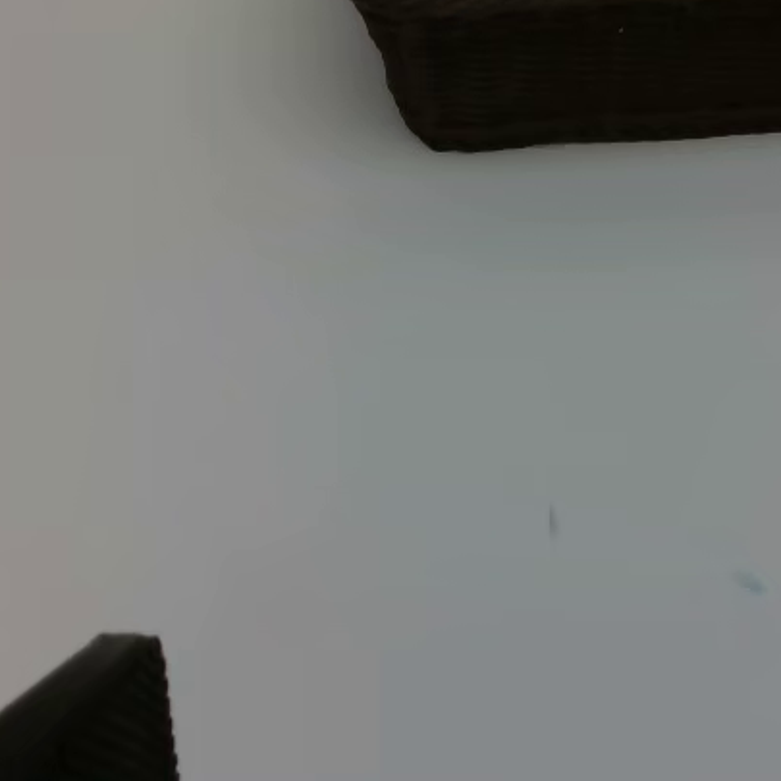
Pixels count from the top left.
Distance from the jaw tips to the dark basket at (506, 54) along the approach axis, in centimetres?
39.0
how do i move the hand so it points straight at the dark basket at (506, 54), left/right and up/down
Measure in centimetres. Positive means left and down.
0.4, -1.0
